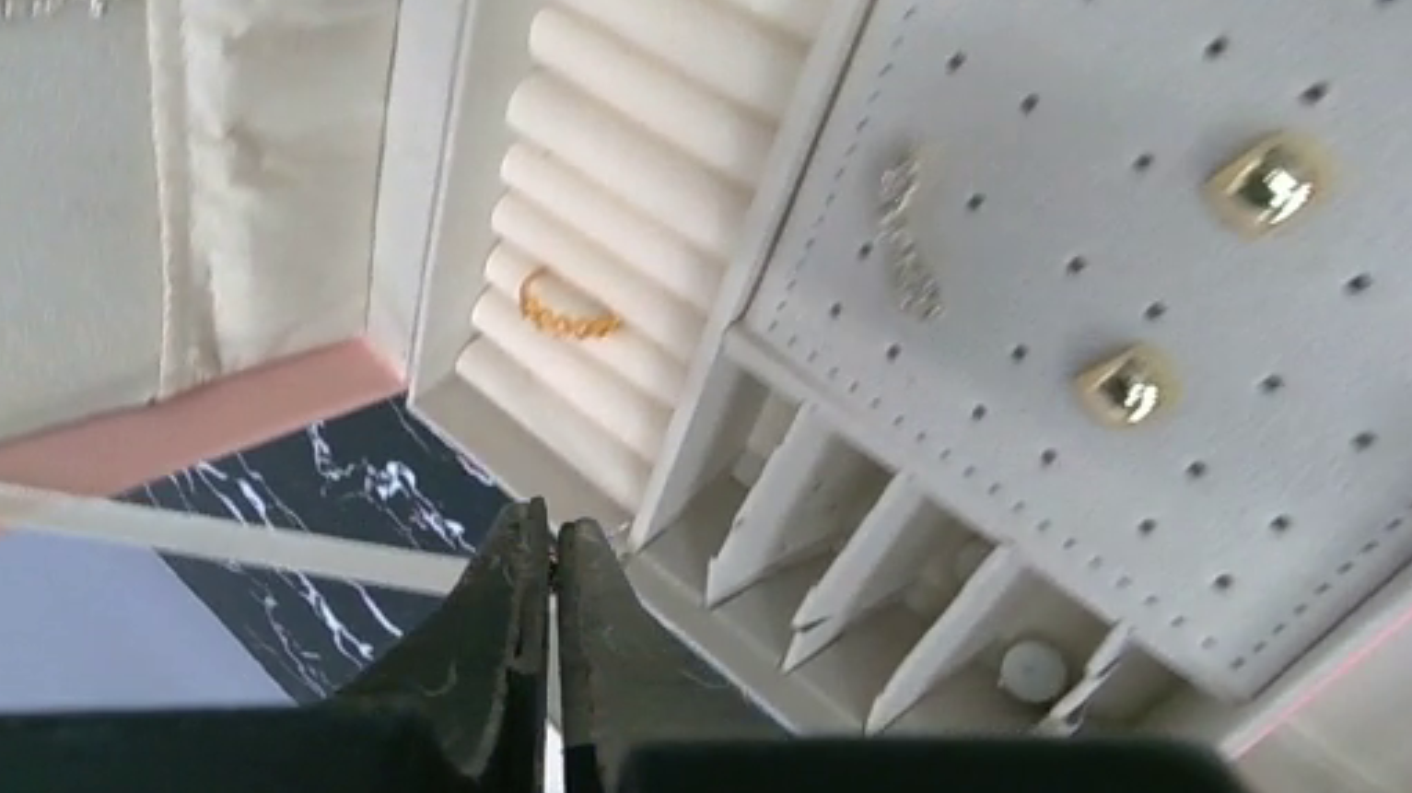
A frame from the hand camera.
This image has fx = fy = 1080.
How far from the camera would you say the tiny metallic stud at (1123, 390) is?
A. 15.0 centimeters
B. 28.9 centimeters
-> A
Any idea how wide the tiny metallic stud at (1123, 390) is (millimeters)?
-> 13 millimeters
